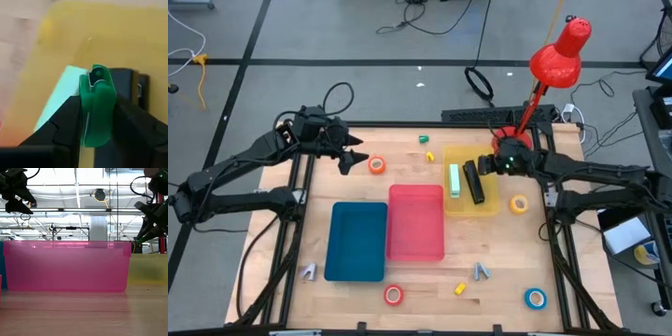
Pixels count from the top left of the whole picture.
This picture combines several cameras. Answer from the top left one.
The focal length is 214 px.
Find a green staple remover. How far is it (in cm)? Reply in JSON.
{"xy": [94, 104], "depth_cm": 8.9}
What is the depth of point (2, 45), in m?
0.361
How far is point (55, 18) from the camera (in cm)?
32.0
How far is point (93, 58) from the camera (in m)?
0.264
